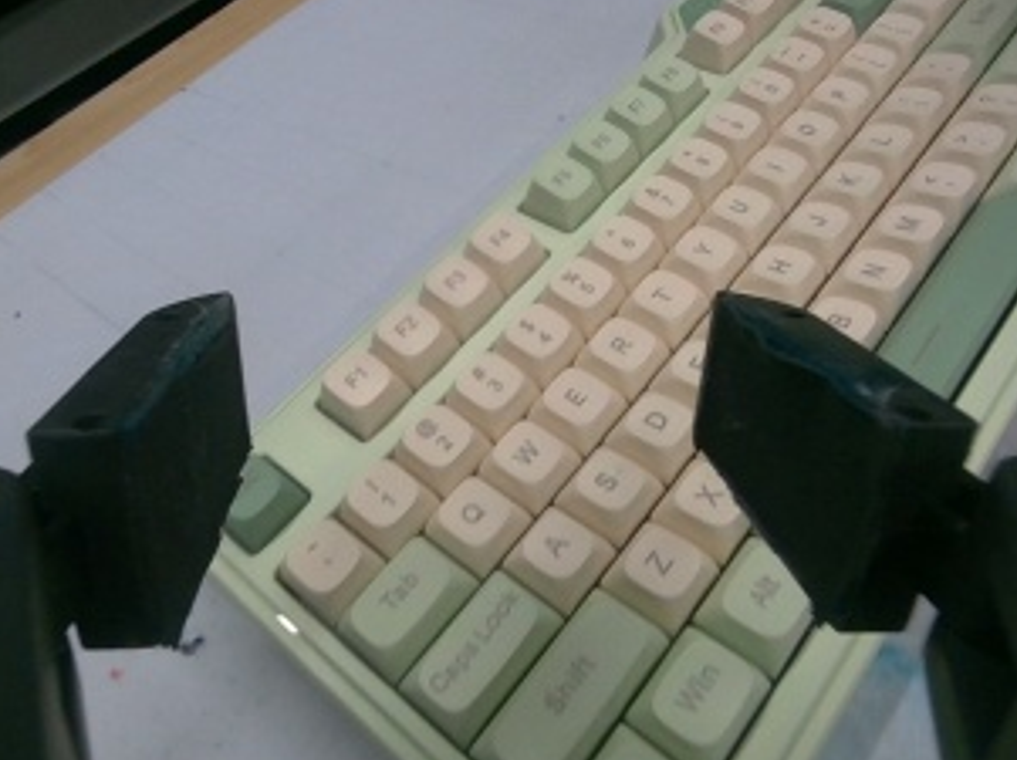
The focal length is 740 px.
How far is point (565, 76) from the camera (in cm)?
31.0
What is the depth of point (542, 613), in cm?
14.7
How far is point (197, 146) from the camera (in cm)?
34.3
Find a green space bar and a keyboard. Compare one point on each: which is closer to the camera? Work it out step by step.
Green space bar: pixel (944, 325), depth ≈ 16.6 cm
Keyboard: pixel (859, 157), depth ≈ 20.3 cm
Depths: 16.6 < 20.3
Answer: green space bar
